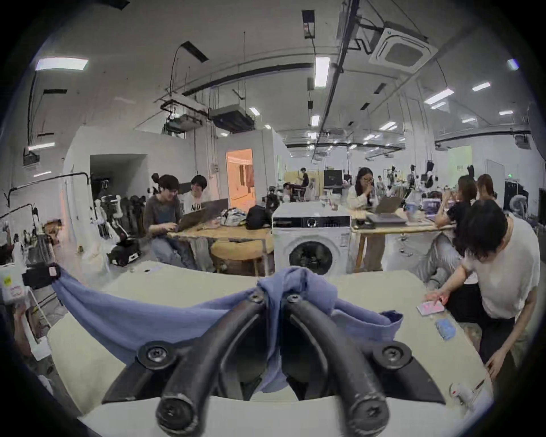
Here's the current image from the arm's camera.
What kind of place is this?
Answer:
It's a large indoor workspace, like a lab or workshop, with people working at tables and ducts and lights along the ceiling.
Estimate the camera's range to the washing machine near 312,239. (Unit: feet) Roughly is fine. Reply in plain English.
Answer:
The distance between the lens and the washing machine near 312,239 is 4 feet.
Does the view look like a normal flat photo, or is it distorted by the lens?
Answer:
It's distorted by a wide-angle lens, with curved lines and dark, rounded corners.
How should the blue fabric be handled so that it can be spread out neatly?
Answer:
Grip it gently by its edges or corners, lift it clear of the table to let it unfold, and lay it down slowly without pulling hard.
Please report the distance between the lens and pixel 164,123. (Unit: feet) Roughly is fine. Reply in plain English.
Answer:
From where the picture was taken, pixel 164,123 is about 14 feet away.
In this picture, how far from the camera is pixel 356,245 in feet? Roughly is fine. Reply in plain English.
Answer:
The camera depth at pixel 356,245 is 4 feet.
